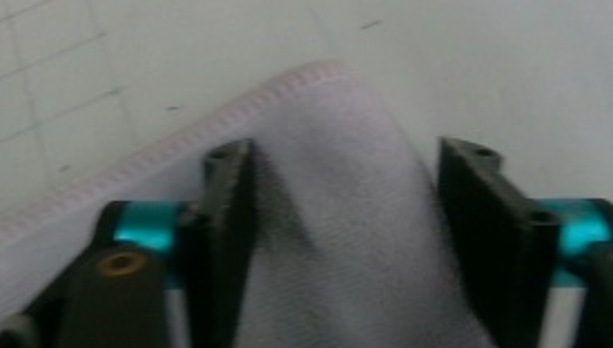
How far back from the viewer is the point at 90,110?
0.126m

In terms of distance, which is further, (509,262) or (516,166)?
(516,166)

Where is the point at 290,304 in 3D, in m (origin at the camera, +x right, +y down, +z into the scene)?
(-0.003, 0.024, 0.091)

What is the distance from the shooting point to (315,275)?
0.300 ft

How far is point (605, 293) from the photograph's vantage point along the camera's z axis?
2.43 inches

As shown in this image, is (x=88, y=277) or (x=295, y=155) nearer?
(x=88, y=277)

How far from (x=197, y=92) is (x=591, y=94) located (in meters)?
0.097

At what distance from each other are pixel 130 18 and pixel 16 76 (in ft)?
0.115

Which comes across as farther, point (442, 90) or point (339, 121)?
point (442, 90)

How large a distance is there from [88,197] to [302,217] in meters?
0.043

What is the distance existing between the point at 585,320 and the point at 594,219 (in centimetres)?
1.7

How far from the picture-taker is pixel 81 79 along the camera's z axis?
0.129m

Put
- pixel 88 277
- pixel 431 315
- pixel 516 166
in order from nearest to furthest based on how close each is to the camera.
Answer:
pixel 88 277
pixel 431 315
pixel 516 166

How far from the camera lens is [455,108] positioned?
0.389ft

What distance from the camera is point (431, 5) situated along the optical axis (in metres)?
0.128

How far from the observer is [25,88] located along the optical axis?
0.424ft

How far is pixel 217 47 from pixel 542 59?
8.3 cm

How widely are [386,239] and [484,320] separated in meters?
0.021

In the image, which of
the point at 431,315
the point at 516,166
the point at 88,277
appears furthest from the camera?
the point at 516,166

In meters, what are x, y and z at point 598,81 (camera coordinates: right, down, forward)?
(0.071, -0.023, 0.118)

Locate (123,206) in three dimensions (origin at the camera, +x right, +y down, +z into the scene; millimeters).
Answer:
(-31, 5, 81)

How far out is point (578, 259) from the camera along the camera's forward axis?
7.1 cm

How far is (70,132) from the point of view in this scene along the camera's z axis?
0.124 metres
